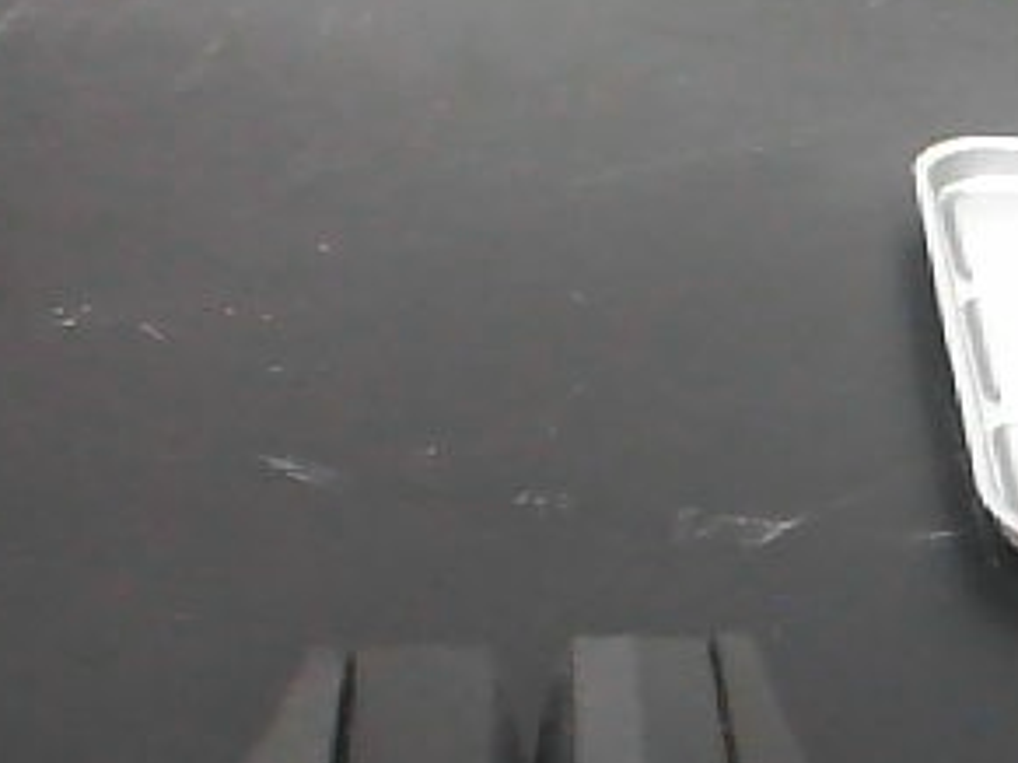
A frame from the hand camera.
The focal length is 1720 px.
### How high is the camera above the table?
The lens's height over the table is 210 mm.

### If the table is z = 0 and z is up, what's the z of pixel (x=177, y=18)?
Measured up from the table, pixel (x=177, y=18) is at 0 mm.

